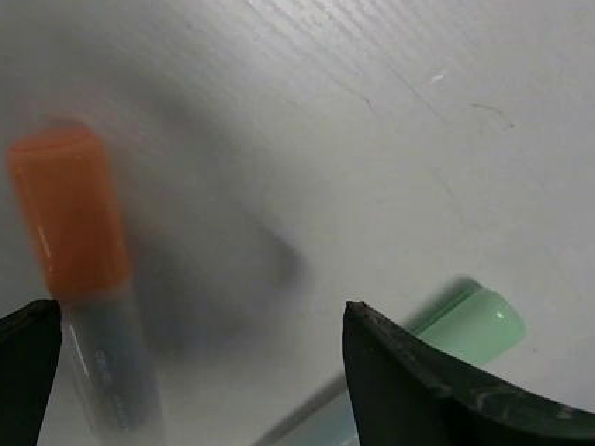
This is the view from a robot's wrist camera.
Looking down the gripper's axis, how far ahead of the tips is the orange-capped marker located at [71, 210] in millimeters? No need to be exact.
Approximately 15 mm.
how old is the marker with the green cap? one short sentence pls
I can't tell its age from the photo.
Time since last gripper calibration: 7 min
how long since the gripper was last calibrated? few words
7 minutes
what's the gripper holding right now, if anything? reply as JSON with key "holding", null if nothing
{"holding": null}
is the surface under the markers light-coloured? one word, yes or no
Yes
